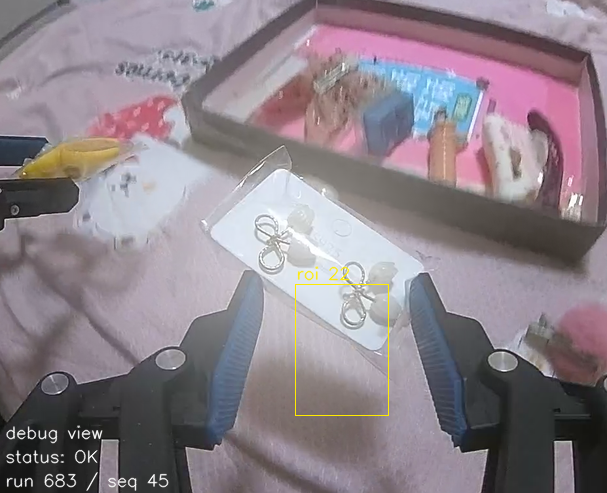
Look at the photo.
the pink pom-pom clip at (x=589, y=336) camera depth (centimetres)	15.3
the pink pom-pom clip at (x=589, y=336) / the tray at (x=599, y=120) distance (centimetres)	18.2
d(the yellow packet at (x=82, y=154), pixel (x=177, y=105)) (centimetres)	17.4
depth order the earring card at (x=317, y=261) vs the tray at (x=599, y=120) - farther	tray
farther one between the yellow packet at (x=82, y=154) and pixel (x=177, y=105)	pixel (x=177, y=105)
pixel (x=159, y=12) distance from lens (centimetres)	44.9
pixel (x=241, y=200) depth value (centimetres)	12.8
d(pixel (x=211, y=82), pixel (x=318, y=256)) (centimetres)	23.7
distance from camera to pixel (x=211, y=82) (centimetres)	30.1
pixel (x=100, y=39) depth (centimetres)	43.0
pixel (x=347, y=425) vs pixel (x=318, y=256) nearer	pixel (x=318, y=256)
